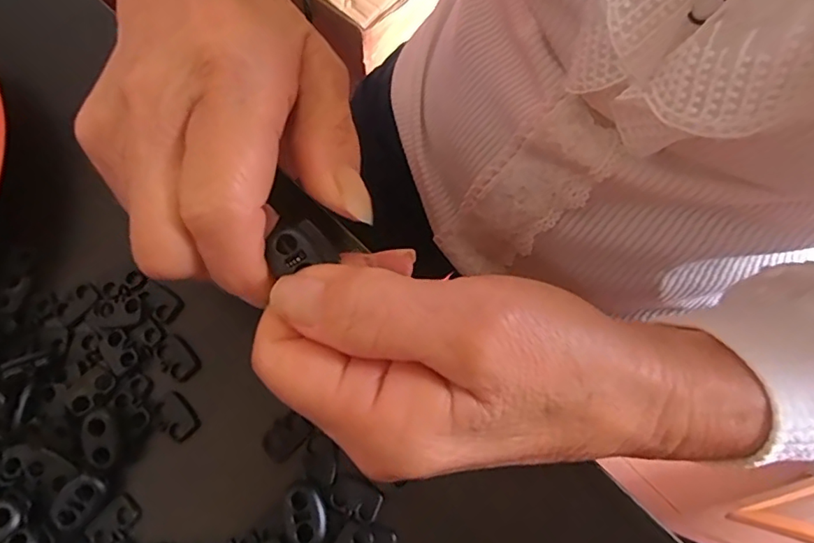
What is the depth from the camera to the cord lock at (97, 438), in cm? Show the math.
Edges: (100, 408), (100, 470)
Real size across the view ≈ 2.2 cm
Apparent size = 470 − 408 = 62 px
Focal length ≈ 530 px
Depth = focal length × real size ÷ apparent size = 530 × 2.2 ÷ 62 = 18.8 cm
